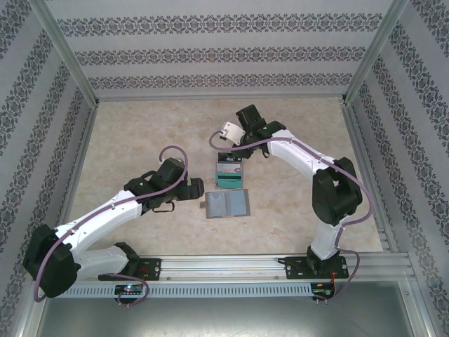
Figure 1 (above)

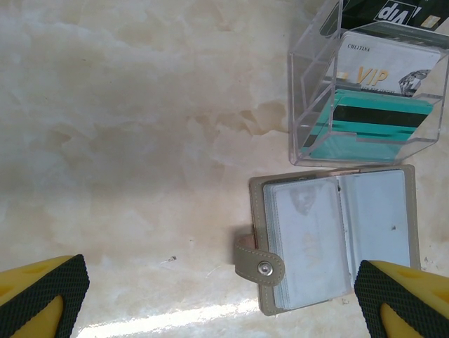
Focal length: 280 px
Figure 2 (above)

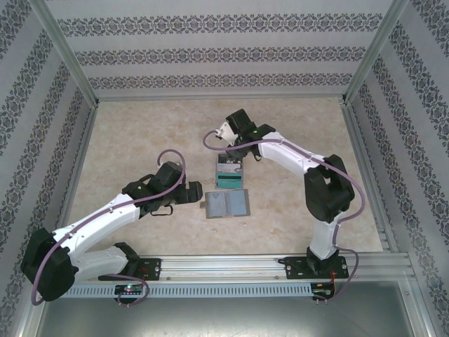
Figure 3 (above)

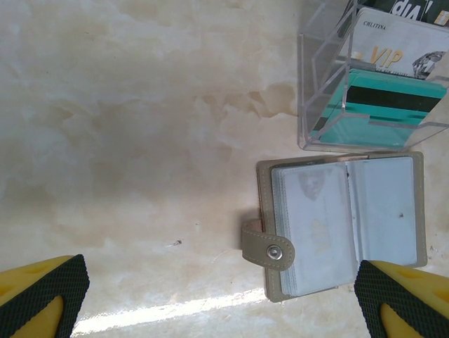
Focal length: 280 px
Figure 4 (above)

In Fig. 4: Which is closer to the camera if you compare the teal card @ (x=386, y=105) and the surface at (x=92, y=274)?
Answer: The surface at (x=92, y=274)
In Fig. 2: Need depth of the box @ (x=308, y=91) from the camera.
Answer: 8.2 inches
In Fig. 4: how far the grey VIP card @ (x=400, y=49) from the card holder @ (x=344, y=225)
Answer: 5.3 inches
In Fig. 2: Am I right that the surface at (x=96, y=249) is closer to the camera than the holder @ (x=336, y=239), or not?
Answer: Yes
